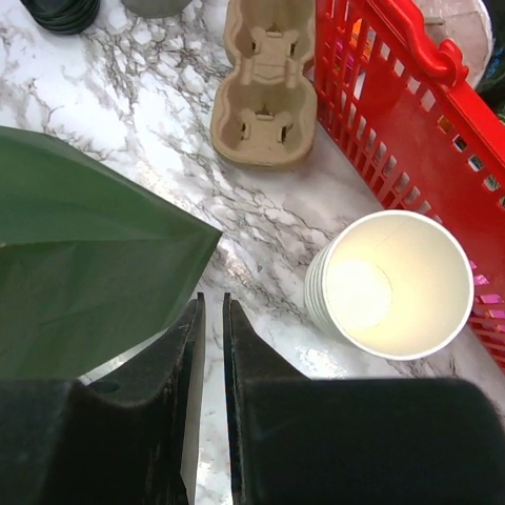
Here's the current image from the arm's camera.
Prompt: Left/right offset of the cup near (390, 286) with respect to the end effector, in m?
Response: 0.140 m to the right

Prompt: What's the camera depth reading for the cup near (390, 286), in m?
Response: 0.344 m

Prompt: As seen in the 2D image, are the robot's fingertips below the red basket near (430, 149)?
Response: Yes

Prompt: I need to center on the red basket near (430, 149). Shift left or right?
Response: Right

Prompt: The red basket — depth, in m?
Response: 0.289 m

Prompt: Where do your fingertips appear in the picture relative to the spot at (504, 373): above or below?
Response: Above

